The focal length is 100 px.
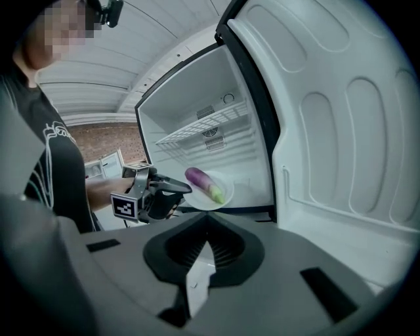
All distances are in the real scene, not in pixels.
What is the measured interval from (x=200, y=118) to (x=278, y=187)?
45.3 cm

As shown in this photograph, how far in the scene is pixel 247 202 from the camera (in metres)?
0.256

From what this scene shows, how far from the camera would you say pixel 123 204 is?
146 mm

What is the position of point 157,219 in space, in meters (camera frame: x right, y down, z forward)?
(-0.115, 0.119, 0.193)

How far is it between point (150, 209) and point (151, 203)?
16 millimetres

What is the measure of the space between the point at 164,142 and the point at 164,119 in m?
0.127

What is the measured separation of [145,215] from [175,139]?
0.346 meters

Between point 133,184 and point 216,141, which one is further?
point 216,141

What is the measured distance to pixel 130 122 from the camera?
2460 mm

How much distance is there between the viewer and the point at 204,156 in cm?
50.1

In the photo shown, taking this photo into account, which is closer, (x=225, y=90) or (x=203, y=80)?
(x=203, y=80)

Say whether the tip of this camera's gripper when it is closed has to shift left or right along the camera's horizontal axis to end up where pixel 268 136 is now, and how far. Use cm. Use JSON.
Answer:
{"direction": "right", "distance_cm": 10.3}

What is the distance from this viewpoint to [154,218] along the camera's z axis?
0.191m

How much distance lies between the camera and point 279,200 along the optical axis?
110 mm

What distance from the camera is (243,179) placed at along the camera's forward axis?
0.429m

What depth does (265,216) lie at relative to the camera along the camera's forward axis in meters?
0.241

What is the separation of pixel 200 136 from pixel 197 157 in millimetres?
110

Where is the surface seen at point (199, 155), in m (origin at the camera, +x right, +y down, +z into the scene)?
(-0.051, -0.059, 0.511)

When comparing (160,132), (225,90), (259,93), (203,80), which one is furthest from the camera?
(160,132)

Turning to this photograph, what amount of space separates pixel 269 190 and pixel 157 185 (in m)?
0.279

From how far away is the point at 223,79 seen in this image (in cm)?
28.2

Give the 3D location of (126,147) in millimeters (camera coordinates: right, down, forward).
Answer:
(-2388, -556, 2358)

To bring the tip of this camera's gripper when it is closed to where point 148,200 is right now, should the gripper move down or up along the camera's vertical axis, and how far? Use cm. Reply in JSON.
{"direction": "down", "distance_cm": 2.3}

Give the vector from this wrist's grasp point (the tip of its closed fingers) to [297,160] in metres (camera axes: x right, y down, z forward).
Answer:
(0.120, -0.061, -0.005)

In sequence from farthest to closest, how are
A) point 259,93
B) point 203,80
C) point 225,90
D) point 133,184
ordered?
point 225,90 → point 203,80 → point 133,184 → point 259,93

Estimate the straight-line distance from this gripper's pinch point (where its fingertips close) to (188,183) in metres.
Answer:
0.189
